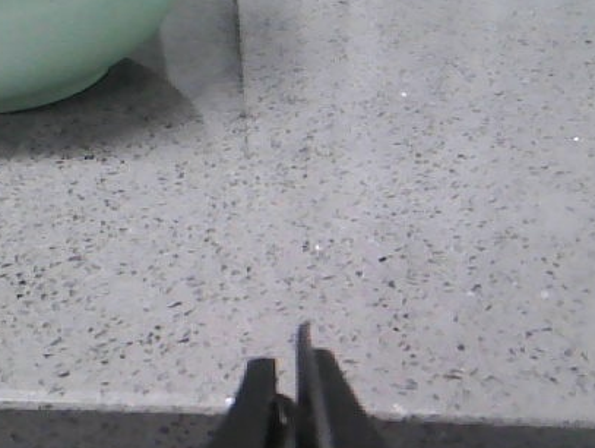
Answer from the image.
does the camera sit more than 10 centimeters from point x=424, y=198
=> yep
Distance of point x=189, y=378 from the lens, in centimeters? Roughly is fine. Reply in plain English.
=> Point x=189, y=378 lies at roughly 18 centimeters from the camera.
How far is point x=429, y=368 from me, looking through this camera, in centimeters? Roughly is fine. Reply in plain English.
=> Along the camera's viewing axis, point x=429, y=368 is 18 centimeters out.
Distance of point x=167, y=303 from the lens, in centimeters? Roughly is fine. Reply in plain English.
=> Point x=167, y=303 appears at a camera distance of 20 centimeters.
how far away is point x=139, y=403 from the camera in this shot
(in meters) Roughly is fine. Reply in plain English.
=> From the lens, point x=139, y=403 is about 0.17 meters away.
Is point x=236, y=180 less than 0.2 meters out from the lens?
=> nope
